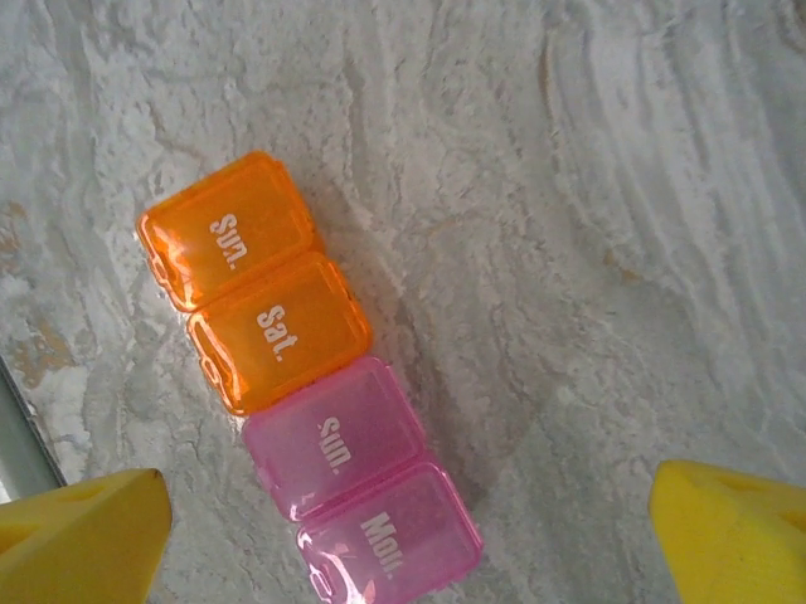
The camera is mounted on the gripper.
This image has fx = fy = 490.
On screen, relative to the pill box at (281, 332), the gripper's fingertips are lower.
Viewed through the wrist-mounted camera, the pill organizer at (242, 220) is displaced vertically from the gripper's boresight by 3.9 cm up.
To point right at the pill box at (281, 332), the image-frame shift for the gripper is up.
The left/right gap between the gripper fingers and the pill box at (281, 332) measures 3.1 cm to the left.
